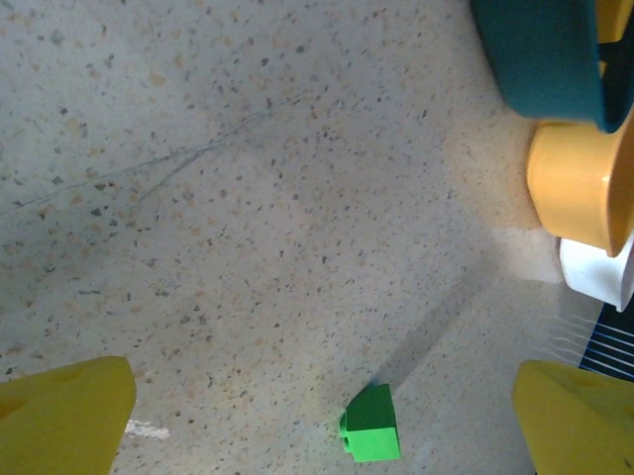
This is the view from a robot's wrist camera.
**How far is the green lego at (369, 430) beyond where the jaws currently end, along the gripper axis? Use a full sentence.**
The remaining forward travel before the fingers are even with the green lego at (369, 430) is 7.9 centimetres.

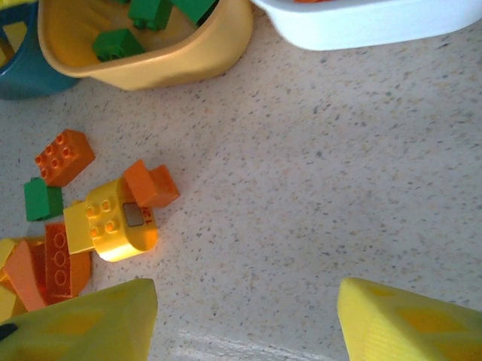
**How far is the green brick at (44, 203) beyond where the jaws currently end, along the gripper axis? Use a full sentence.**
The remaining forward travel before the fingers are even with the green brick at (44, 203) is 17.0 centimetres.

